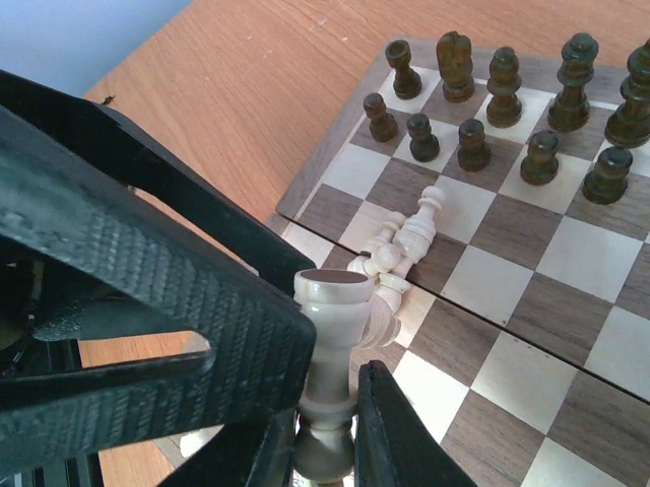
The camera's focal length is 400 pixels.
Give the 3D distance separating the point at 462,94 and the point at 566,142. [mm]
Somewhere around 59 millimetres.
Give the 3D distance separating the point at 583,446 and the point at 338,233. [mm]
Somewhere around 139 millimetres.
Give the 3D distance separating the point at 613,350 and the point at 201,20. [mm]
Somewhere around 451 millimetres.
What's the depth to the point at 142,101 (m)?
It's 0.399 metres away.
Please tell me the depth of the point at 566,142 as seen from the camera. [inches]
7.5 inches or so.
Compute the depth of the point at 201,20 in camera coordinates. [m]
I'd say 0.416 metres.
